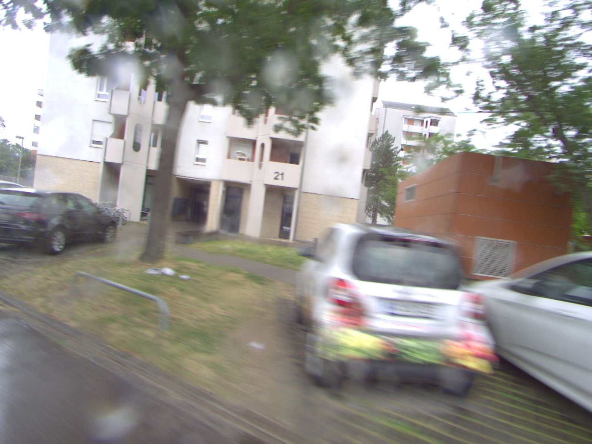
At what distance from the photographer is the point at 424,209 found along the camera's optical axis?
42.2 feet

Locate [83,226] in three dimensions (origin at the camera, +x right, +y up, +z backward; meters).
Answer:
(-5.51, -0.13, -9.62)

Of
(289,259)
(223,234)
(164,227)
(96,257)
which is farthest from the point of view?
(223,234)

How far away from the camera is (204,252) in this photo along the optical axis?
459 inches

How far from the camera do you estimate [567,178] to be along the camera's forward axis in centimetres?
853

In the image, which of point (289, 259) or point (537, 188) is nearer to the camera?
point (537, 188)

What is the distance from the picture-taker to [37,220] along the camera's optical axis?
8014 mm

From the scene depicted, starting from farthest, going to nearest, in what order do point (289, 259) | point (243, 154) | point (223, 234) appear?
point (243, 154)
point (223, 234)
point (289, 259)

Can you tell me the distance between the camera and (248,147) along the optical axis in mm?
23502

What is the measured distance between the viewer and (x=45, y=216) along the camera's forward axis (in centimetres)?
818

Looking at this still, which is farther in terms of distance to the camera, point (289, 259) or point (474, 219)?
point (289, 259)

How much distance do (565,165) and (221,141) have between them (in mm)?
19000

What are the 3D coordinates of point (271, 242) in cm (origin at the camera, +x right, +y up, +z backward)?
(-136, -106, -1992)

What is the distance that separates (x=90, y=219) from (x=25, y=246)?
1.61 meters

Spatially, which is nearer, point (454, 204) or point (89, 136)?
point (454, 204)

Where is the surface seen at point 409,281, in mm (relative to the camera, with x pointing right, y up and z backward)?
(1023, -514, -3269)

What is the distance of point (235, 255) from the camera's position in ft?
38.2

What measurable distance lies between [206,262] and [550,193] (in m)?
9.46

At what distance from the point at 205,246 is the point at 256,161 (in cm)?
1011

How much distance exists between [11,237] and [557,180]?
12756 millimetres

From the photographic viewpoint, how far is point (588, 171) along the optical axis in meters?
8.40

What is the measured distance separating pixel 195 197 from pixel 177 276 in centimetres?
2118

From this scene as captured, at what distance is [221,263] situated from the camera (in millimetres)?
9765
